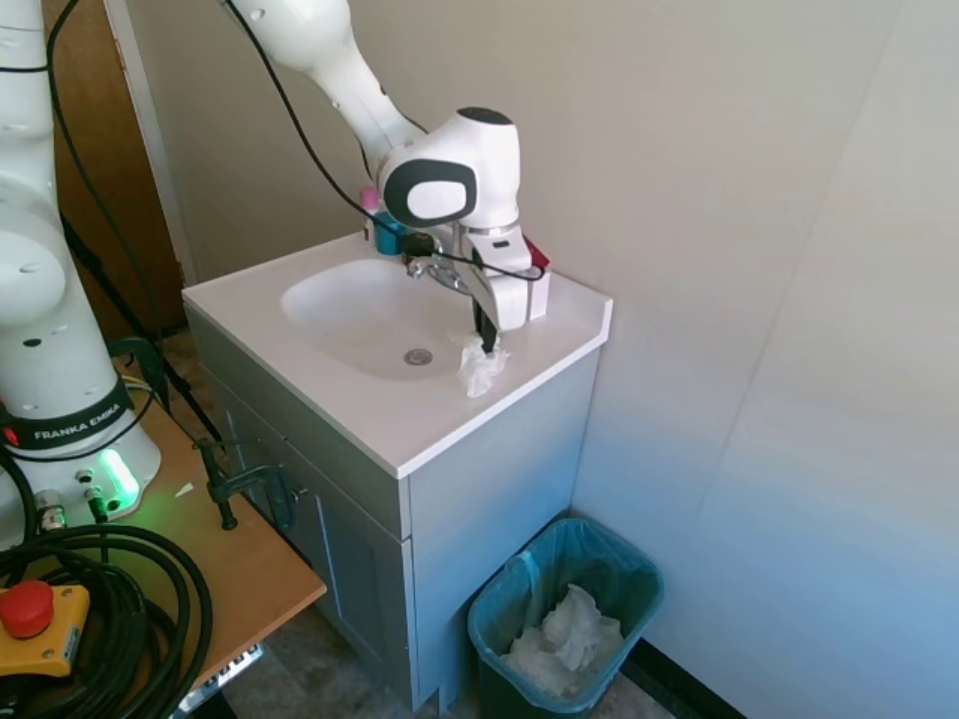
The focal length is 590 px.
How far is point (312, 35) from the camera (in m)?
0.558
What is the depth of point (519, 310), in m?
0.757
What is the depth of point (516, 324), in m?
0.767
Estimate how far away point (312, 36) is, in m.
0.559
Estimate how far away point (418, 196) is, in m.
0.676
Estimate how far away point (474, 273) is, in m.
0.818
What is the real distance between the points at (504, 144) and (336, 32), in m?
0.213
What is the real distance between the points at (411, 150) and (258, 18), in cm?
19.9
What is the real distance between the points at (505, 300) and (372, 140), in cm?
26.5
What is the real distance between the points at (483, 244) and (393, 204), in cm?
12.4
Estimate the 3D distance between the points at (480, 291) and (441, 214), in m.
0.144
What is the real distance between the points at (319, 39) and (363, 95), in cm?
14.1
